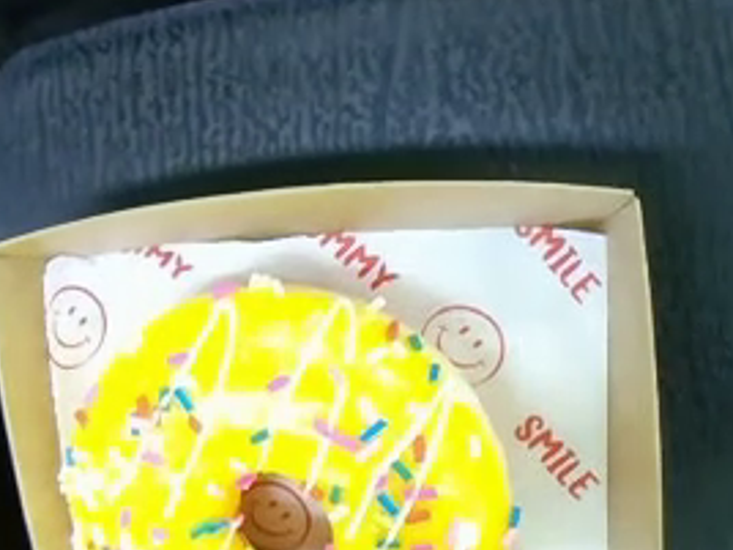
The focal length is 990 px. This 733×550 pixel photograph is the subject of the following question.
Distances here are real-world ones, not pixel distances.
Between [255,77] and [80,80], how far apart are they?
43 millimetres

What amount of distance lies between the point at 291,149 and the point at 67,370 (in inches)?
2.59

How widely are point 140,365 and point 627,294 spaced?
0.094 m

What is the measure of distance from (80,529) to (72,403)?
1.04 inches

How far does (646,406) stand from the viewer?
176 mm

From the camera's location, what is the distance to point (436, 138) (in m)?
0.203

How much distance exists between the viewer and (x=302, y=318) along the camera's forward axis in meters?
0.183

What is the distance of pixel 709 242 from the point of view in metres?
0.193

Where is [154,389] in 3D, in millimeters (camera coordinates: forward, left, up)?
(191, 42, -21)

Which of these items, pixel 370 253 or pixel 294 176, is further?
pixel 294 176

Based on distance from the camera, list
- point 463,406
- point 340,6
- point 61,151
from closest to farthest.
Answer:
point 463,406
point 340,6
point 61,151

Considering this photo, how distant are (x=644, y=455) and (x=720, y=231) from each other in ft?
0.163

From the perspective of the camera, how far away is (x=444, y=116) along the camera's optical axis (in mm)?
202

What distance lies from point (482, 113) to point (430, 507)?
7.9 centimetres

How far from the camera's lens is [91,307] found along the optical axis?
20.0cm

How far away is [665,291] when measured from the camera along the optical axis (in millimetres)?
197

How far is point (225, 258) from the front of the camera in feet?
0.634

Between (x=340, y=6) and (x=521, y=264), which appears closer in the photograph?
(x=521, y=264)

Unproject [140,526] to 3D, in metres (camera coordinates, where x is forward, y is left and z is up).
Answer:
(0.196, 0.047, -0.049)

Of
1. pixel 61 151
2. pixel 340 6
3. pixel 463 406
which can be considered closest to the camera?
pixel 463 406

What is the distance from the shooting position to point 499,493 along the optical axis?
18.0 cm

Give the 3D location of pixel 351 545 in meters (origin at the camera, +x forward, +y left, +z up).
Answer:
(0.185, 0.004, -0.051)

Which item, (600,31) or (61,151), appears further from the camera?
(61,151)
